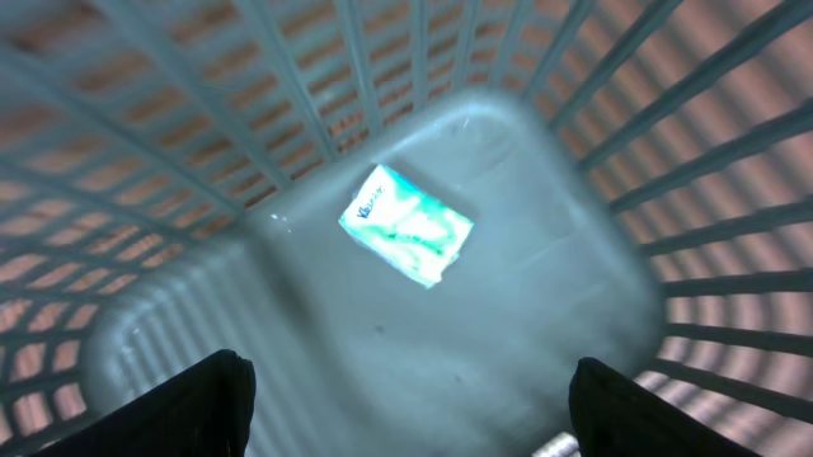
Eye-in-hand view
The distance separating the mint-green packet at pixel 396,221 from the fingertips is 178 mm.
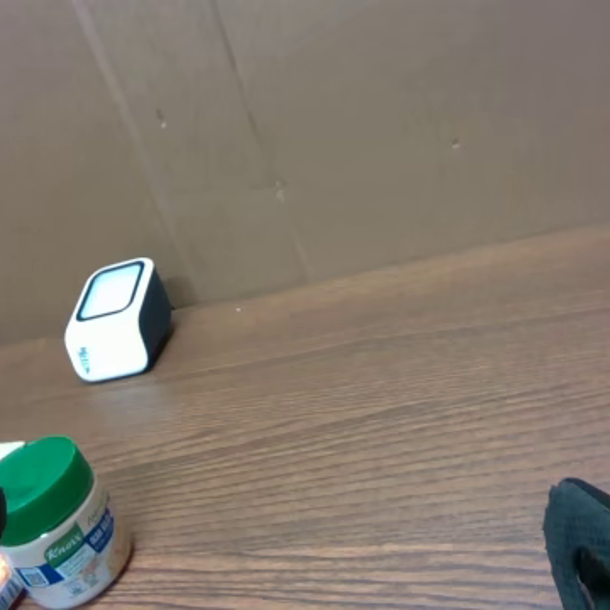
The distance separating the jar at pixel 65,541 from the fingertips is 264 mm.
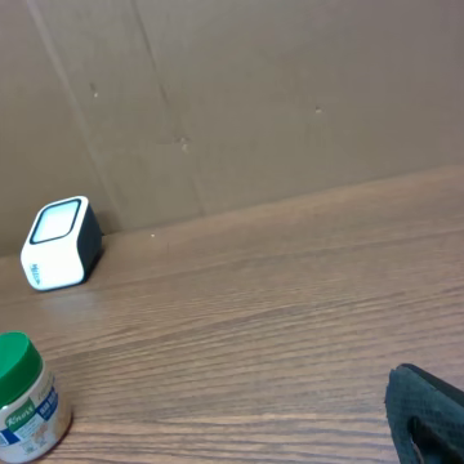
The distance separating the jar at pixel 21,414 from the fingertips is 265 mm.
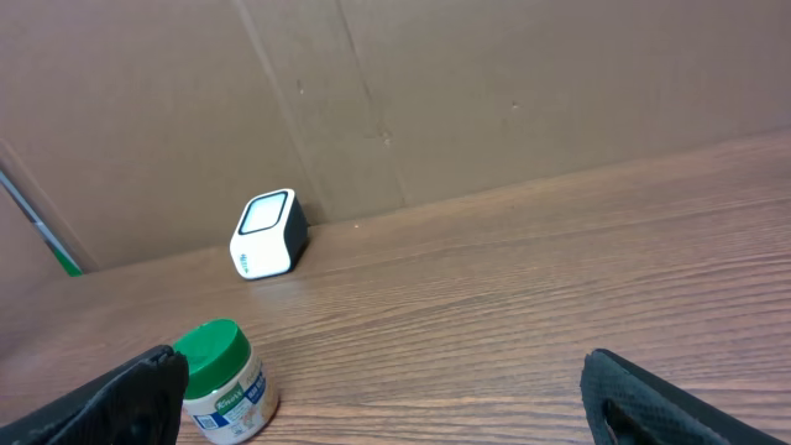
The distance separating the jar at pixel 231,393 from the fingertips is 264 mm.
